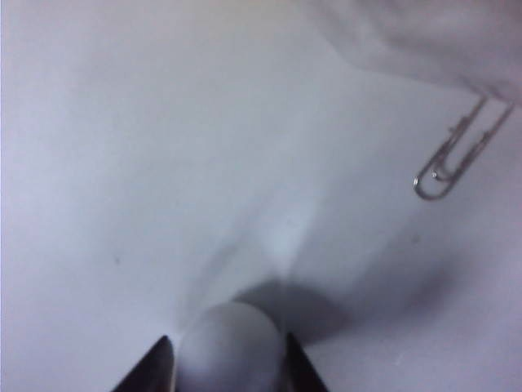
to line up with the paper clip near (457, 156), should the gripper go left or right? right
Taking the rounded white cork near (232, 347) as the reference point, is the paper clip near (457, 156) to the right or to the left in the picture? right
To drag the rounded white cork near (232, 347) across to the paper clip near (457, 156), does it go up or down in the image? up
